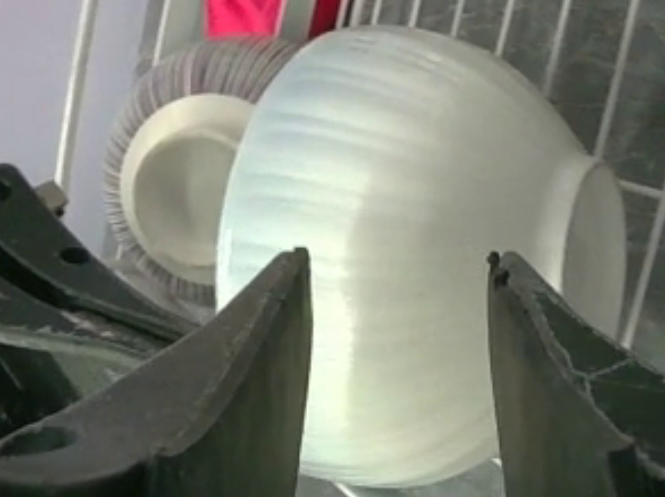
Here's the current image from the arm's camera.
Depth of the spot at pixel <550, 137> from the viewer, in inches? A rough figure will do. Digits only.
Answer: 7
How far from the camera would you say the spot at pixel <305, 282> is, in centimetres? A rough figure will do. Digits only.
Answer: 14
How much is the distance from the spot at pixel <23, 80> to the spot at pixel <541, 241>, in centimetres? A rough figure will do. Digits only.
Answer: 62
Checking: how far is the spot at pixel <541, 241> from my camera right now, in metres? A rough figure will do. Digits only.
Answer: 0.18
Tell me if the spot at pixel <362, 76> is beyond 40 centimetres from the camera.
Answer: No.
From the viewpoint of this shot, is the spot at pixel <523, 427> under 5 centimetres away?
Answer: No.
